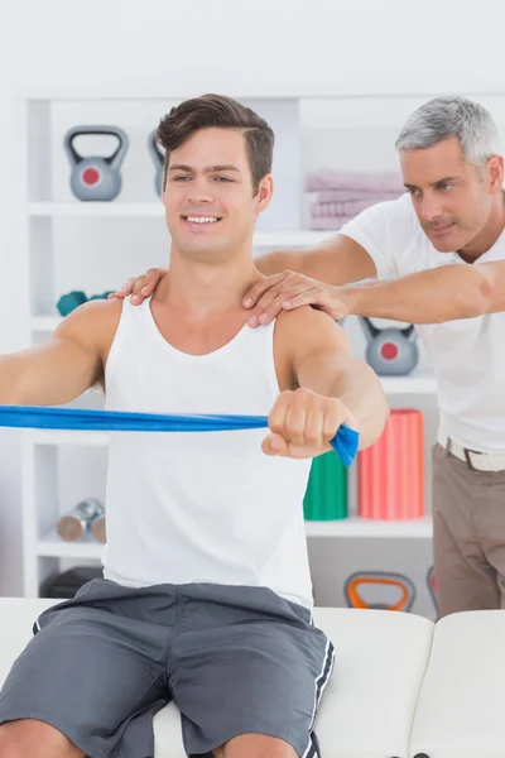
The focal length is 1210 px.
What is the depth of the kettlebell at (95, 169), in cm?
378.5
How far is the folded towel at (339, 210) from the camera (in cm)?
370.1
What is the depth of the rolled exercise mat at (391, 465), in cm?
379.1
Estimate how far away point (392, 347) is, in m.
3.791
